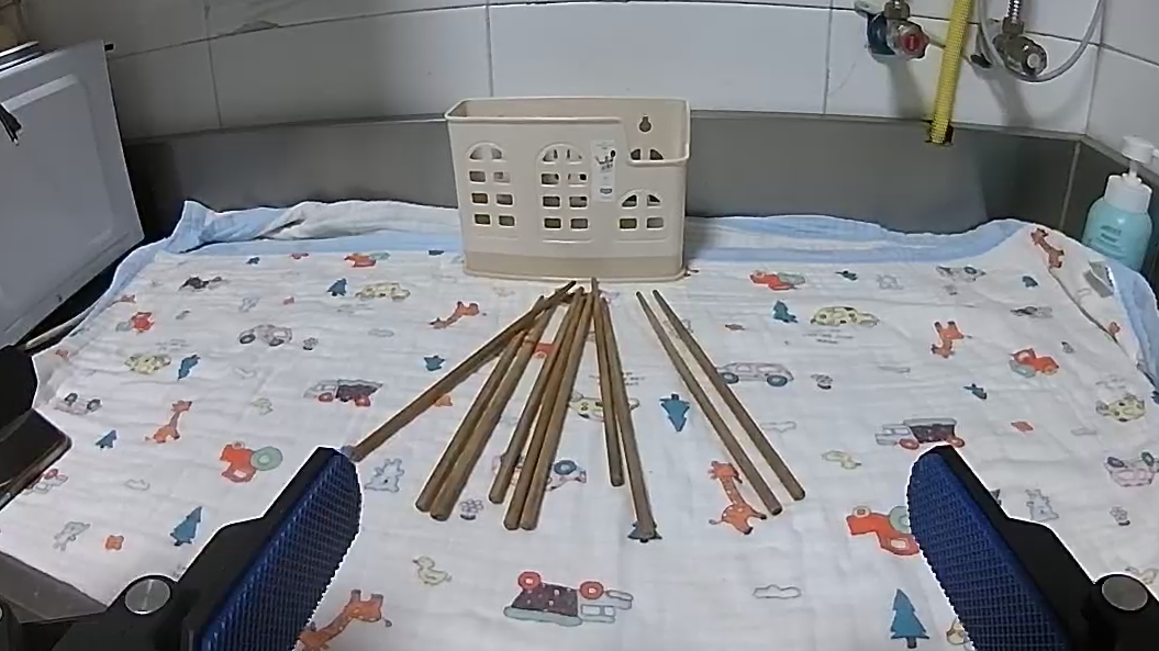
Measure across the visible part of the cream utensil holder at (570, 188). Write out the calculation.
Physical size ≈ 18.8 cm
Edges: (457, 189), (684, 189)
Size in the image = 684 - 457 = 227 px
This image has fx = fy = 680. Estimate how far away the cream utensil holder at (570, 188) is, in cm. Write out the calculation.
Distance = focal length * physical size / size in the image = 680 * 18.8 / 227 = 56.3 cm
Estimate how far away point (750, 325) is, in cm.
50.9
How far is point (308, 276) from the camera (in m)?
0.58
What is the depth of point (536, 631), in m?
0.27
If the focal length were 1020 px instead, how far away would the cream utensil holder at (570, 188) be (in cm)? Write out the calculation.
Distance = focal length * physical size / size in the image = 1020 * 18.8 / 227 = 84.5 cm
